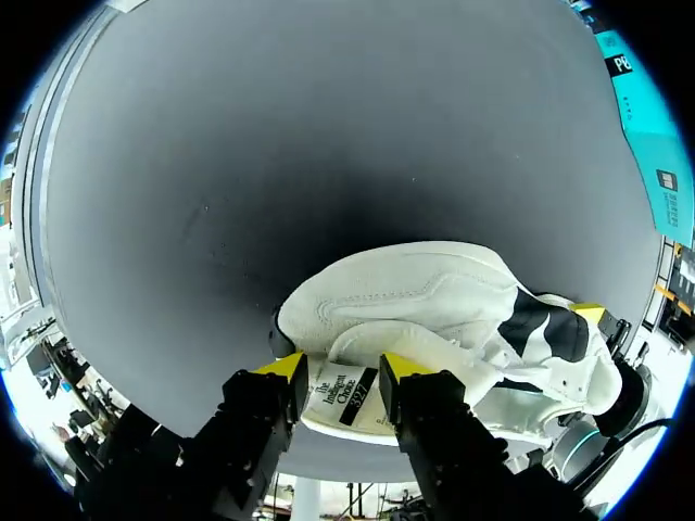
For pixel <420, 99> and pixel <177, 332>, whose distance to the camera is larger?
Pixel <177, 332>.

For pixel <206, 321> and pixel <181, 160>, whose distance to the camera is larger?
Pixel <206, 321>.

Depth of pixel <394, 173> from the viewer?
Approximately 12.4 centimetres.

